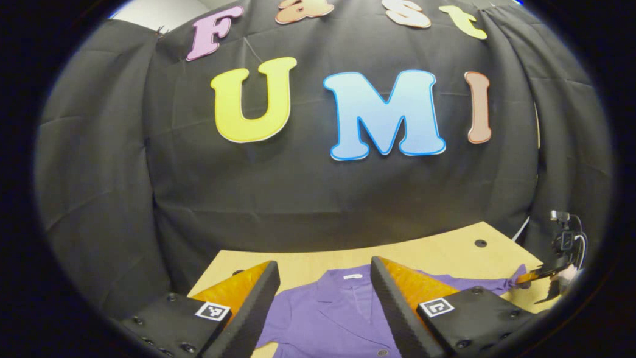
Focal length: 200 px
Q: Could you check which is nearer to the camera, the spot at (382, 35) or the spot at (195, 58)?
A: the spot at (382, 35)
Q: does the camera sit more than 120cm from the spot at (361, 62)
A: nope
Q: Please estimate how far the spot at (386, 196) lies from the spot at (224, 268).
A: 67.7cm
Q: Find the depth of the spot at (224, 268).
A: 61.5cm
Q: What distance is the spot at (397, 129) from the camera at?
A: 57.7cm
